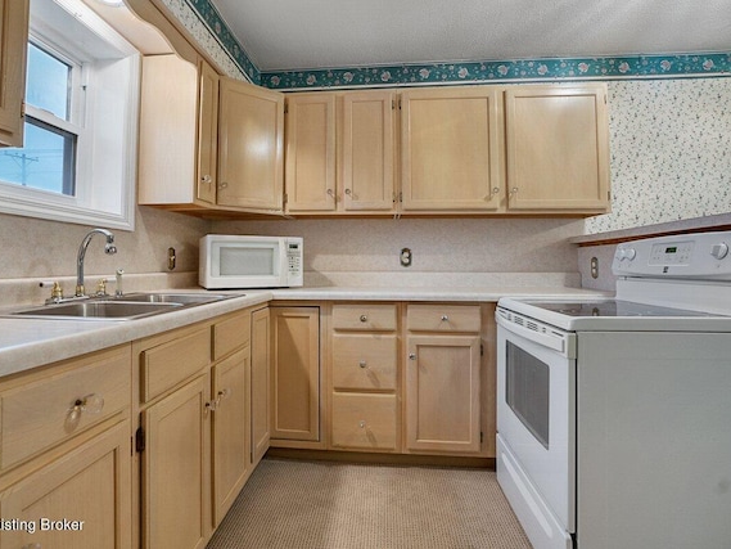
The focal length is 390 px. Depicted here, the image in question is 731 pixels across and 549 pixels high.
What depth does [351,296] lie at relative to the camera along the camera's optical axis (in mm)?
1995

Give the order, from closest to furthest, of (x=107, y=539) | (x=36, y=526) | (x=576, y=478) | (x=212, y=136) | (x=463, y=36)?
(x=36, y=526)
(x=107, y=539)
(x=576, y=478)
(x=212, y=136)
(x=463, y=36)

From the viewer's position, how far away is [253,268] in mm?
2162

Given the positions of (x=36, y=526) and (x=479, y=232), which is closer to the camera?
(x=36, y=526)

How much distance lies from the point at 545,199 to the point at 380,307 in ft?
3.74

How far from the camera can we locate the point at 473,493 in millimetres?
1818

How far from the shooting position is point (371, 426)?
2.02 m

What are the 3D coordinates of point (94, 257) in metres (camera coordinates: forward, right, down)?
(1.55, -1.11, -0.07)

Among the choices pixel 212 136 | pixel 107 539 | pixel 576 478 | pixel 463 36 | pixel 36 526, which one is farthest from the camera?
pixel 463 36

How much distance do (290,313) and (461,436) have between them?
107 centimetres

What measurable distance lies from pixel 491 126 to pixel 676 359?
1.57 metres

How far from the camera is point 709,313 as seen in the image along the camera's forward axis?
1.30 meters

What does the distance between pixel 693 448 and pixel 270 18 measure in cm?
266

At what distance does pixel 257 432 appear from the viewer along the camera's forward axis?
1819mm

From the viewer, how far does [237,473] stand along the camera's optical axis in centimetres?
155

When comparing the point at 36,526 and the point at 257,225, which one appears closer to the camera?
the point at 36,526

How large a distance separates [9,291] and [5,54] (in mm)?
704

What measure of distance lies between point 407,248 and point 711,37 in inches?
86.4

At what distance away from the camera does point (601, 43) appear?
246cm

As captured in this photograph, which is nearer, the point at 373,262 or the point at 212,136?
the point at 212,136

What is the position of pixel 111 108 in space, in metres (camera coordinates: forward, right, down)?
(1.74, -1.17, -0.76)

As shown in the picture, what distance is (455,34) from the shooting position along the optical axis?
7.75 feet

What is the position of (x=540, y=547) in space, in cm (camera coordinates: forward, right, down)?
(135, 59, 93)
